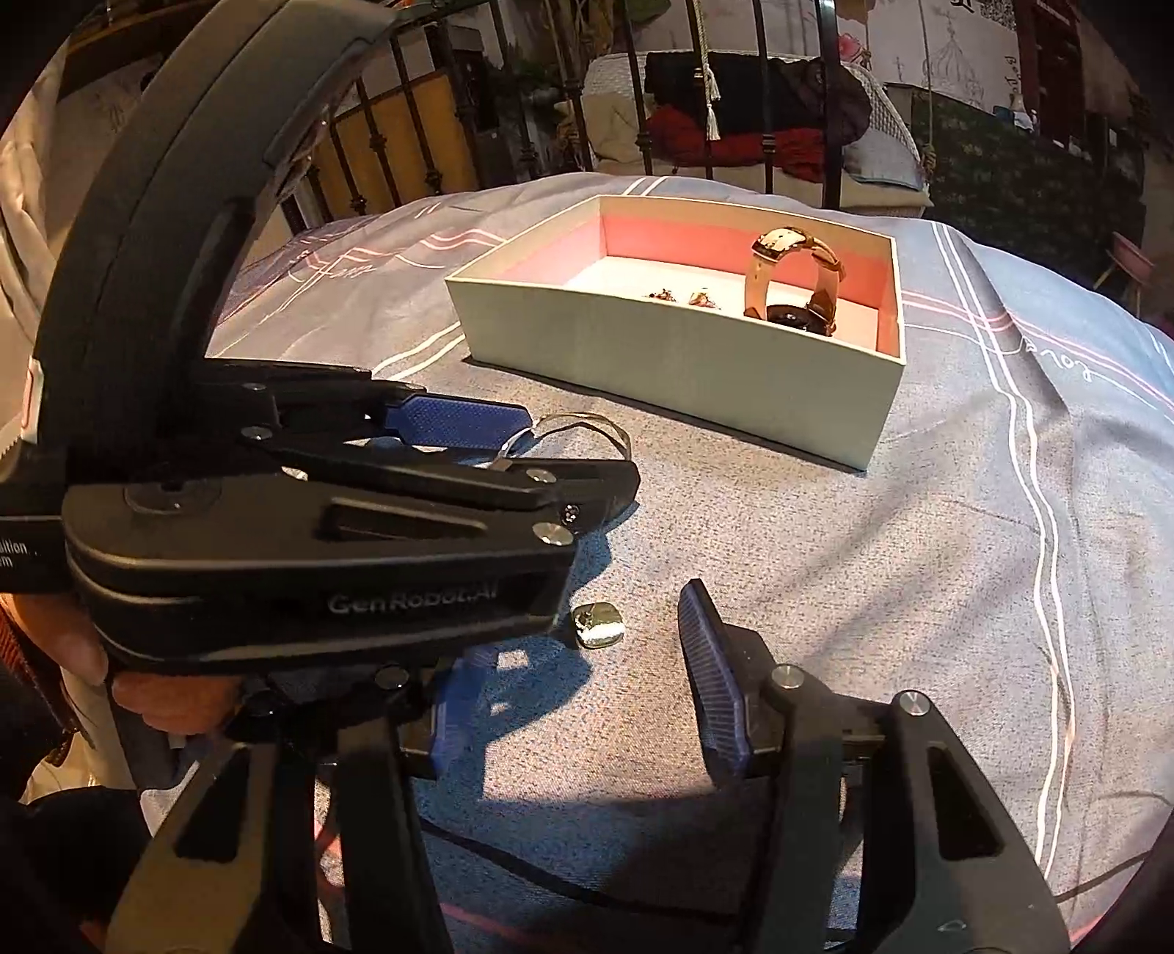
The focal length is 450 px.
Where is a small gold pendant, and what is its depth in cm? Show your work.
Pixel: (599, 624)
Endpoints: (572, 631), (622, 619)
Apparent size = sqrt((622 - 572)^2 + (631 - 619)^2) = 51 px
Physical size ≈ 1.4 cm
Depth = focal length * physical size / apparent size = 450 * 1.4 / 51 = 12.4 cm
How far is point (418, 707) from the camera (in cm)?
6.5
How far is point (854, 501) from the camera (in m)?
0.132
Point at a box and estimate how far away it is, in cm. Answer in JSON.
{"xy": [682, 359], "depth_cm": 15.7}
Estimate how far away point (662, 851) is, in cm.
7.4
